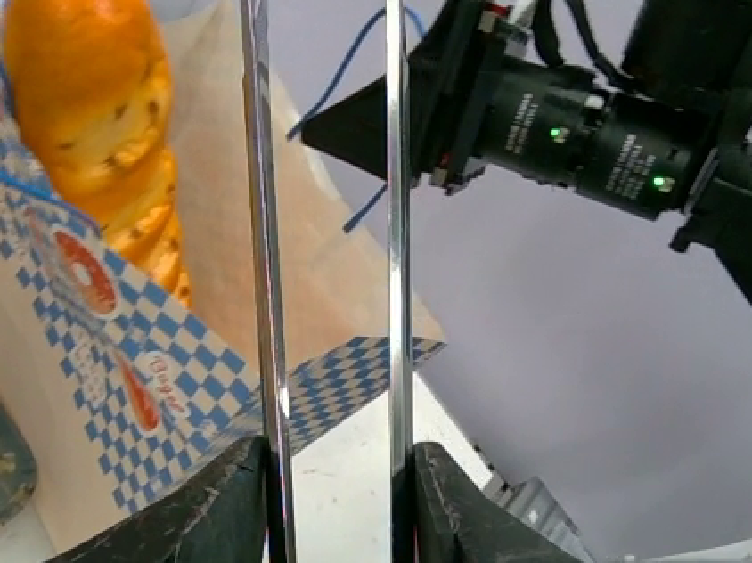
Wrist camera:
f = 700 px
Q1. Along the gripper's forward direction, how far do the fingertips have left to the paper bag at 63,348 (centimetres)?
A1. approximately 21.7 cm

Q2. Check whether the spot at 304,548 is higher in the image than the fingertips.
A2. no

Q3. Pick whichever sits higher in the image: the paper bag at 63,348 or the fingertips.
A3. the paper bag at 63,348

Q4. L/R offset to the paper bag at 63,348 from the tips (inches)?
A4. left: 7.5 in

